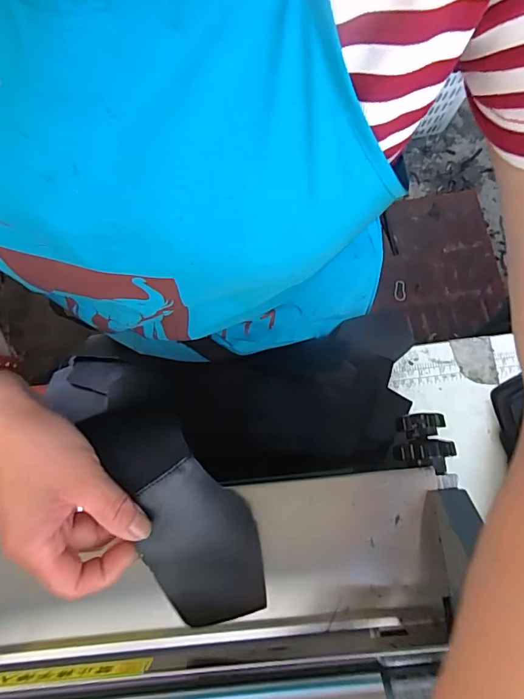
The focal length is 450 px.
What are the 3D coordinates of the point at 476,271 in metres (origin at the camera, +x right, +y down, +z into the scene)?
(0.633, -0.231, 1.341)

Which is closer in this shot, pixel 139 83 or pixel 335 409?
pixel 139 83

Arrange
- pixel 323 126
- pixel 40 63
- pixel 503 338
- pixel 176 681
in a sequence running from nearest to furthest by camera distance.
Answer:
pixel 40 63
pixel 323 126
pixel 176 681
pixel 503 338

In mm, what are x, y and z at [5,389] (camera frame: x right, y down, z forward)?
(-148, 23, 261)

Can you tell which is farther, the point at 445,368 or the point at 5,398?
the point at 445,368

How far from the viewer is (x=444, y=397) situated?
0.54m

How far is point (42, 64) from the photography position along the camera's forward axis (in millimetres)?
131

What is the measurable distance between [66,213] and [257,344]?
0.26m

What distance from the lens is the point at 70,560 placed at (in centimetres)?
26.3

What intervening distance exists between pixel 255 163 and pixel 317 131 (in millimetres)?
25

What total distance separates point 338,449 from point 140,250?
0.30 meters

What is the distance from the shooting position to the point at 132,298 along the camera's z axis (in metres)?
0.26

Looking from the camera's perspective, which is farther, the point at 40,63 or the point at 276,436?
the point at 276,436

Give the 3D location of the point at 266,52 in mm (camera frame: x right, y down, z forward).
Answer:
(1, -93, 142)

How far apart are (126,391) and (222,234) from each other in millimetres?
283

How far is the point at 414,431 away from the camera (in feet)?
1.20

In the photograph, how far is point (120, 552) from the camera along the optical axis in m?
0.28

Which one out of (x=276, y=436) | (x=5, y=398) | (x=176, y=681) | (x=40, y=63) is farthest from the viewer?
(x=276, y=436)

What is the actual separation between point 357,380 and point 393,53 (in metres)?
0.37

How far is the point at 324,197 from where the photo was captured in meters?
0.19

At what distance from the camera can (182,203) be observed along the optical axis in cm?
18.2

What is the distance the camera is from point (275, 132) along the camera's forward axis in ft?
0.53

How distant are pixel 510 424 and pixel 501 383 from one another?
0.165ft
